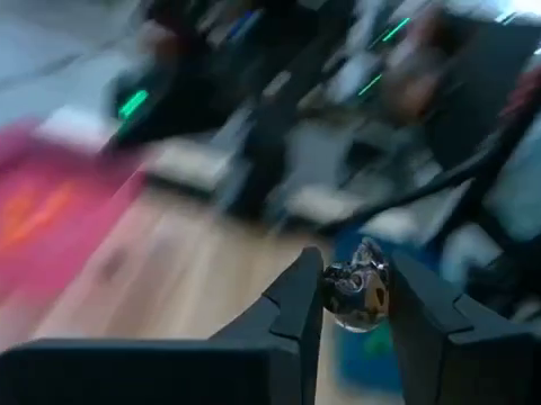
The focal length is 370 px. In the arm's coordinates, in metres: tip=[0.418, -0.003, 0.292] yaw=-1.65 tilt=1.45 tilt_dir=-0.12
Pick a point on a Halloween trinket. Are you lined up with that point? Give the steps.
Halloween trinket: pixel (355, 295)
Going straight down, the gripper lands: below the picture
Offset right in the picture ≈ -0.002 m
Offset up in the picture ≈ -0.017 m (as if seen from straight overhead; perspective puts the point's pixel above the landing spot)
Picture right, in the arm's axes = (cos(yaw), sin(yaw)) = (cos(-1.65), sin(-1.65)) = (-0.079, -0.997)
Picture up, in the arm's axes = (-sin(yaw), cos(yaw)) = (0.997, -0.079)
Move = offset right × picture right + offset up × picture up = -0.002 × (-0.079, -0.997) + (-0.017) × (0.997, -0.079) = (-0.017, 0.003) m
Goal = tip + move = (0.418, -0.003) + (-0.017, 0.003) = (0.401, 0.000) m
Distance to move = √((-0.017)² + 0.003²) = 0.017 m
Lined up (within 0.02 m)? 0.017 < 0.02, so yes
